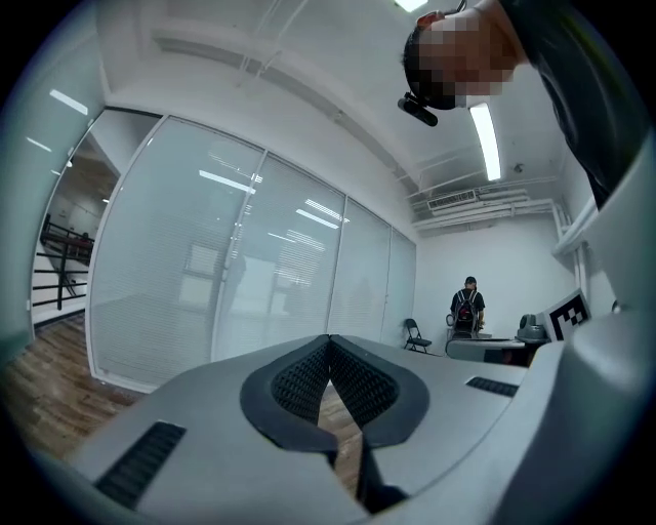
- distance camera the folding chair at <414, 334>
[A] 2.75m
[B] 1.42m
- A
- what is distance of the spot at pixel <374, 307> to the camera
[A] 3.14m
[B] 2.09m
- B
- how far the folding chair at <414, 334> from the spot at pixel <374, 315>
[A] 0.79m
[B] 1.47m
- B
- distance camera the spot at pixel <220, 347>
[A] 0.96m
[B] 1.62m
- A
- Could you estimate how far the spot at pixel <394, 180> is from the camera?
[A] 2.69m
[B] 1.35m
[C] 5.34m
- A
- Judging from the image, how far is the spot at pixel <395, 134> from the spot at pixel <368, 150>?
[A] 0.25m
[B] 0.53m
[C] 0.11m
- B
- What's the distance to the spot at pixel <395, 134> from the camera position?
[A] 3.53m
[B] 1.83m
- B
